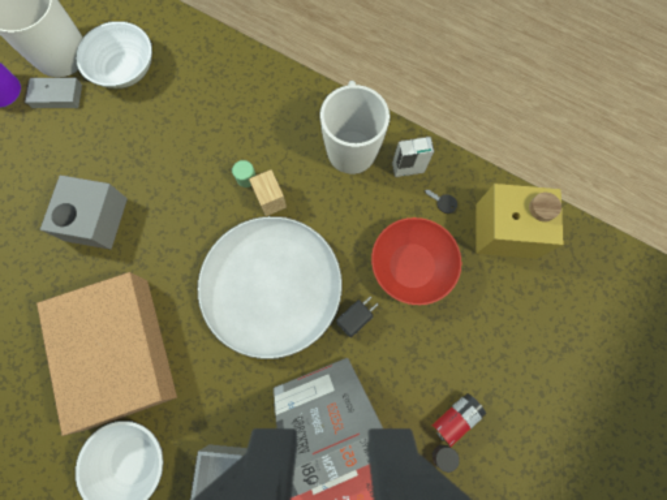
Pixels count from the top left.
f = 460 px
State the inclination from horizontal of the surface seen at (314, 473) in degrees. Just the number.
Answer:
25
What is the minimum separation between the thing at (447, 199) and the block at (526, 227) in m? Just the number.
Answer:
0.028
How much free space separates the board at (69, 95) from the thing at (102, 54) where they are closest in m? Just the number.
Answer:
0.021
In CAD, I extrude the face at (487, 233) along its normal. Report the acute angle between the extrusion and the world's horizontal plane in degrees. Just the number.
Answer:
0
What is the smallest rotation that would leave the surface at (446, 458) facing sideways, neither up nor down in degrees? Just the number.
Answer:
90
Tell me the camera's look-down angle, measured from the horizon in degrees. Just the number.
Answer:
75
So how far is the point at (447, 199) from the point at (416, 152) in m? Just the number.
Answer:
0.095
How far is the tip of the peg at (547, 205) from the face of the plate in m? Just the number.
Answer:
0.012
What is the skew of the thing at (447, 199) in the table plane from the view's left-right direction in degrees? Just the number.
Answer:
14
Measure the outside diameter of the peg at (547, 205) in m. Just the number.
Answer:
0.035
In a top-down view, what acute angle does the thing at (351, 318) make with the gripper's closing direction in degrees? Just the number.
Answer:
43
